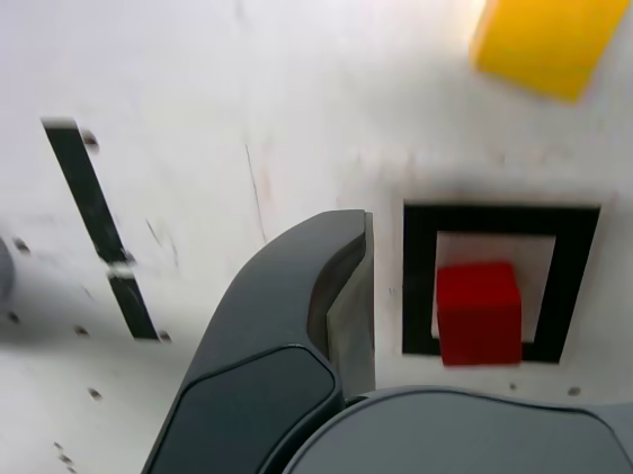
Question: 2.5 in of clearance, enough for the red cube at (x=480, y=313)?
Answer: Yes.

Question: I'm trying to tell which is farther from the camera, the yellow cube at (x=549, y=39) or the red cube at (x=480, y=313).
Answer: red cube

